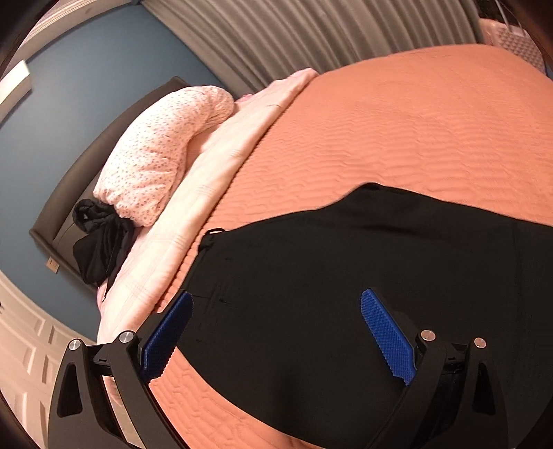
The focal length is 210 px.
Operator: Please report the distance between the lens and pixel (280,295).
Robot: 0.249 meters
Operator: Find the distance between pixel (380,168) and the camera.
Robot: 0.284 meters
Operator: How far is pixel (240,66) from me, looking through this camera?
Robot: 1.521 meters
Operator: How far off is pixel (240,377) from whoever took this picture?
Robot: 0.202 meters
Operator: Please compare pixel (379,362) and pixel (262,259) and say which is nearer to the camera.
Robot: Pixel (379,362)
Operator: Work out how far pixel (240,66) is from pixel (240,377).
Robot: 2.174 meters
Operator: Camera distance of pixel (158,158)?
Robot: 0.675 meters
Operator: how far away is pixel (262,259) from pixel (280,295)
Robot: 0.066 meters
